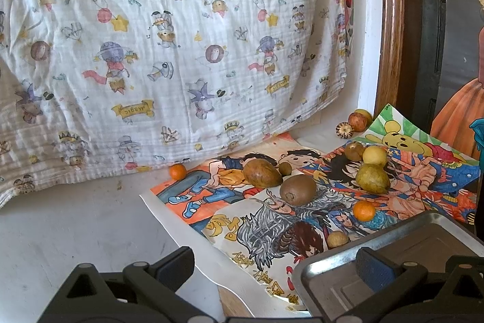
(1) How far are the patterned white cloth at pixel x=137, y=60 and the brown kiwi at pixel x=298, y=190 from each other? (in inches) Leave out the unit.
Solution: 13.2
(2) Which lies at a shorter distance from the camera: the metal tray at pixel x=328, y=285 or the small orange at pixel x=362, y=210?
Solution: metal tray
(3) the brown kiwi at pixel x=298, y=190, width
(in inches) Leave out the unit.
Solution: 2.4
